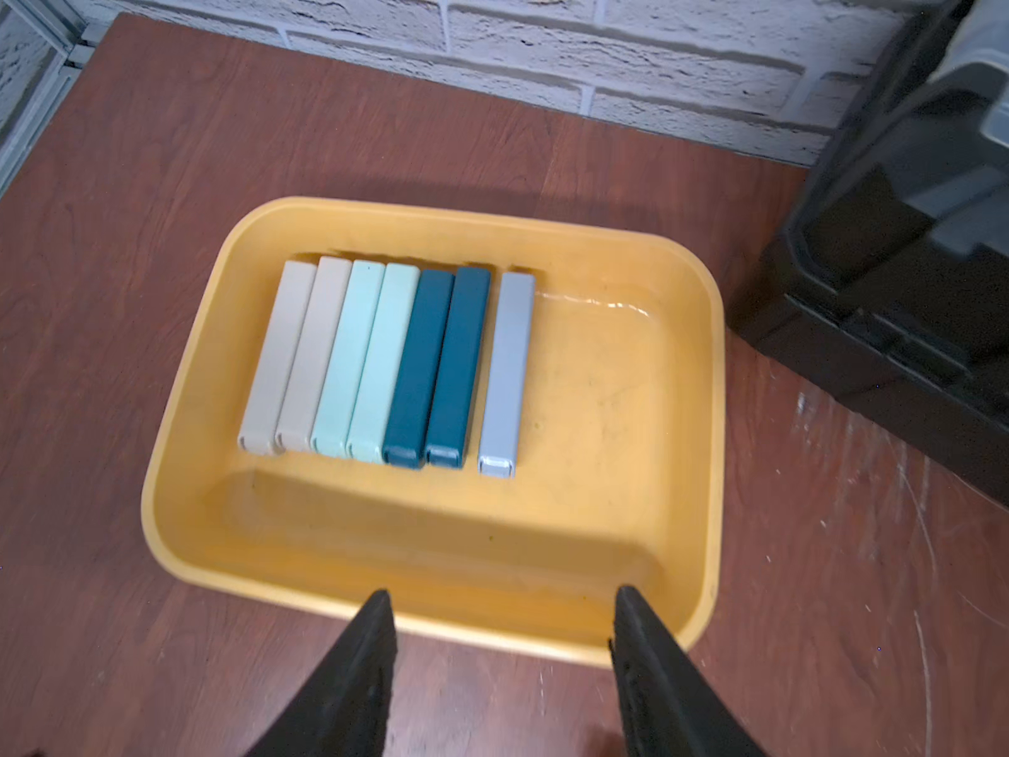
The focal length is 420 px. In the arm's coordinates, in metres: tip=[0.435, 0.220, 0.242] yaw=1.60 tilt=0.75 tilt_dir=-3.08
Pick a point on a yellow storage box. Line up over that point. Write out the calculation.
Yellow storage box: pixel (446, 576)
Where the gripper would land: (520, 540)
Gap right in the picture: about -0.054 m
Gap up in the picture: about -0.023 m
Picture right, in the arm's axes = (cos(yaw), sin(yaw)) = (cos(1.60), sin(1.60)) = (-0.029, 1.000)
Picture up, in the arm's axes = (-sin(yaw), cos(yaw)) = (-1.000, -0.029)
Move = gap right * picture right + gap up * picture up = -0.054 * (-0.029, 1.000) + (-0.023) * (-1.000, -0.029) = (0.025, -0.053) m
Goal = tip + move = (0.435, 0.220) + (0.025, -0.053) = (0.460, 0.167) m
Distance to move = sqrt(0.025^2 + (-0.053)^2) = 0.059 m
Lined up already (within 0.02 m)? 0.059 >= 0.02, so no
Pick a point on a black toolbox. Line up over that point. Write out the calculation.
Black toolbox: pixel (970, 263)
Where the gripper would land: (520, 540)
Gap right in the picture: about 0.198 m
Gap up in the picture: about 0.120 m
Picture right, in the arm's axes = (cos(yaw), sin(yaw)) = (cos(1.60), sin(1.60)) = (-0.029, 1.000)
Picture up, in the arm's axes = (-sin(yaw), cos(yaw)) = (-1.000, -0.029)
Move = gap right * picture right + gap up * picture up = 0.198 * (-0.029, 1.000) + 0.120 * (-1.000, -0.029) = (-0.126, 0.195) m
Goal = tip + move = (0.435, 0.220) + (-0.126, 0.195) = (0.309, 0.415) m
Distance to move = sqrt((-0.126)^2 + 0.195^2) = 0.232 m
Lined up already (within 0.02 m)? 0.232 >= 0.02, so no
